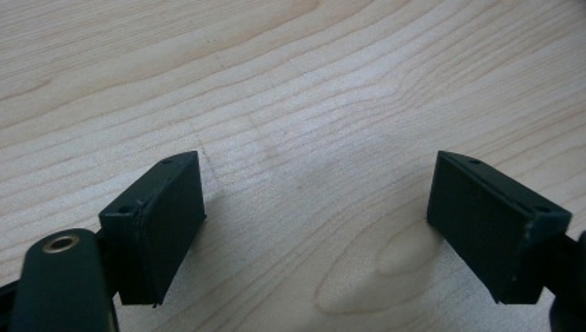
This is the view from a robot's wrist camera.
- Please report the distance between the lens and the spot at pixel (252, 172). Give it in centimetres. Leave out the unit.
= 10.9
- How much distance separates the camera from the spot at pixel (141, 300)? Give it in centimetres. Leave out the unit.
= 6.6
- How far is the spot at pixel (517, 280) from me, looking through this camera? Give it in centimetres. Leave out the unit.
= 6.3
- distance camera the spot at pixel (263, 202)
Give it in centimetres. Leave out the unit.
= 10.4
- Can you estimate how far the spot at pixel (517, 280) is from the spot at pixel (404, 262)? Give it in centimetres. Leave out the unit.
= 3.5
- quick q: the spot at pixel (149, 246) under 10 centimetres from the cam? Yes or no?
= Yes.
